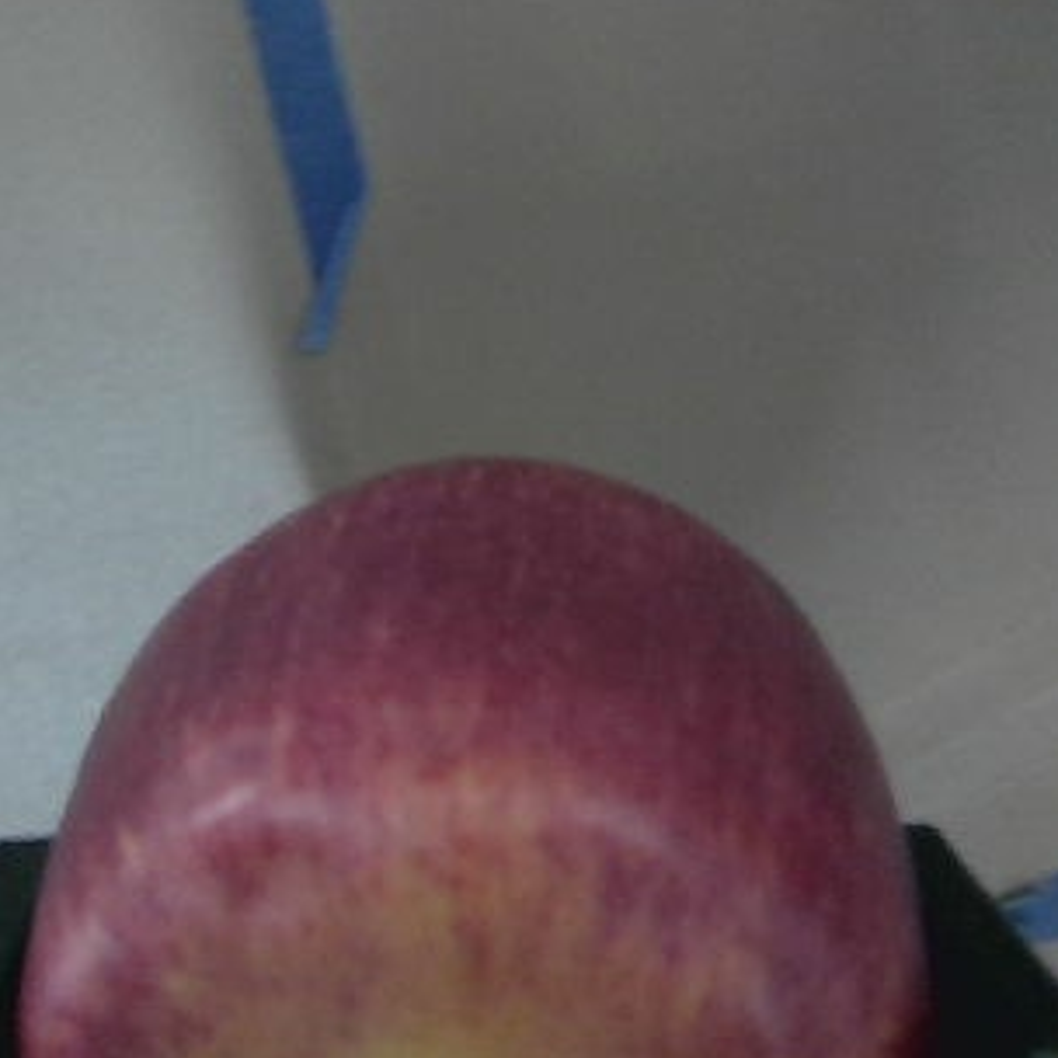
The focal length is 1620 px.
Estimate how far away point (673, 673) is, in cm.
12.5
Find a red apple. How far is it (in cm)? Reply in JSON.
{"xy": [478, 833], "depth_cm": 12.0}
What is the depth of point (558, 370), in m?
0.215
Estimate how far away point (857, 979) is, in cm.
12.0
